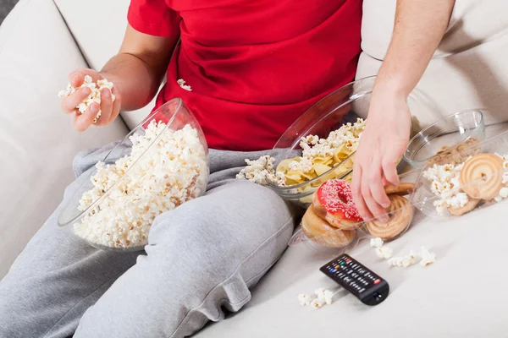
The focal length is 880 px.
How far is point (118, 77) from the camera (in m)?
1.65
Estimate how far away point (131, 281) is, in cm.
129.4
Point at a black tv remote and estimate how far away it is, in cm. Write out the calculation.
Position in the image: (356, 279)
Edge pixels: (328, 262), (386, 297)
Apparent span = sqrt((386 - 328)^2 + (297 - 262)^2) = 68 px
Physical span ≈ 9.3 cm
Depth = focal length * physical span / apparent span = 880 * 9.3 / 68 = 120.4 cm
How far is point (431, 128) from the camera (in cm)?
142.1
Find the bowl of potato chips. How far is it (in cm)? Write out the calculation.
Position in the image: (323, 144)
Edge pixels: (280, 196), (373, 76)
Apparent span = sqrt((373 - 280)^2 + (196 - 76)^2) = 152 px
Physical span ≈ 26.6 cm
Depth = focal length * physical span / apparent span = 880 * 26.6 / 152 = 154.0 cm
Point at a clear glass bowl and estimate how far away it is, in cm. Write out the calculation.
Position in the image: (111, 193)
Edge pixels: (80, 237), (196, 119)
Apparent span = sqrt((196 - 80)^2 + (237 - 119)^2) = 165 px
Physical span ≈ 26.9 cm
Depth = focal length * physical span / apparent span = 880 * 26.9 / 165 = 143.5 cm
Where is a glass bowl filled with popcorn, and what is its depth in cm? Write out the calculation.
Position in the image: (140, 180)
Edge pixels: (80, 237), (197, 122)
Apparent span = sqrt((197 - 80)^2 + (237 - 122)^2) = 164 px
Physical span ≈ 25.9 cm
Depth = focal length * physical span / apparent span = 880 * 25.9 / 164 = 139.0 cm
